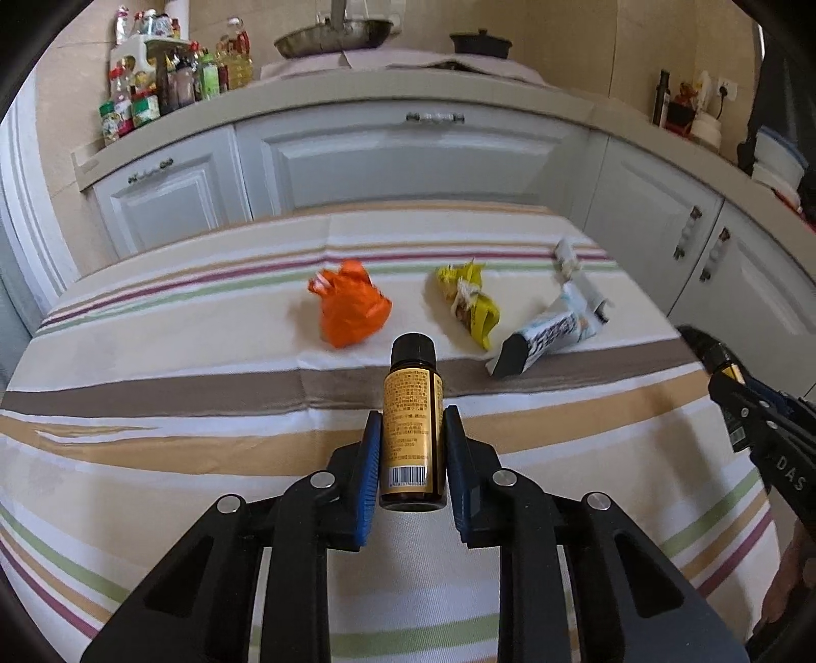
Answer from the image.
- narrower than 5 centimetres, the orange bag at (355,309)? (yes/no)
= Yes
